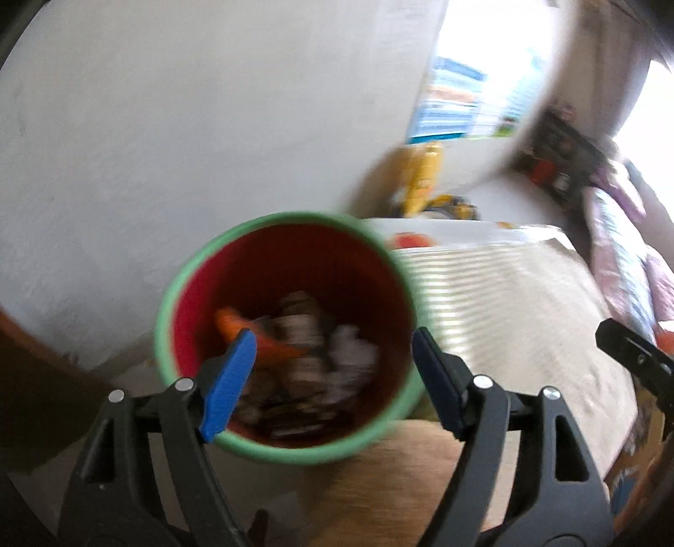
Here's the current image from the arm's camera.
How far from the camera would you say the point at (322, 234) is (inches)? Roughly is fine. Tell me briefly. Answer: The point at (322, 234) appears at a camera distance of 11 inches.
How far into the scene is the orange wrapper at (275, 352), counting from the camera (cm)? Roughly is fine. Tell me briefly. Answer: Along the camera's viewing axis, the orange wrapper at (275, 352) is 28 centimetres out.
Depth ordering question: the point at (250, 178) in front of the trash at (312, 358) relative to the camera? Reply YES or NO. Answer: NO
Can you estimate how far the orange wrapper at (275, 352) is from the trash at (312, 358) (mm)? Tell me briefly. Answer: The distance from the trash at (312, 358) to the orange wrapper at (275, 352) is 45 millimetres.
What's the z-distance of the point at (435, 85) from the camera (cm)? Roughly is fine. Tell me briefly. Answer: In this image, the depth of the point at (435, 85) is roughly 53 centimetres.
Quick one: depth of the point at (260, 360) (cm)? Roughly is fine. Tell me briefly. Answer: Relative to the camera, the point at (260, 360) sits at a depth of 28 centimetres.
